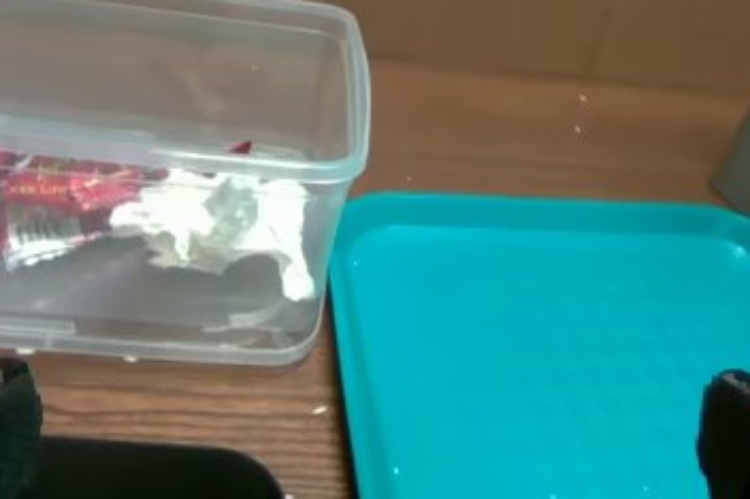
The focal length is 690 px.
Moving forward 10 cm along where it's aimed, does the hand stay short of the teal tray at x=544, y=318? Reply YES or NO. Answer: YES
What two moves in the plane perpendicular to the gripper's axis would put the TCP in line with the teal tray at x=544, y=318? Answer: It's 9.0 cm right and 16.5 cm down.
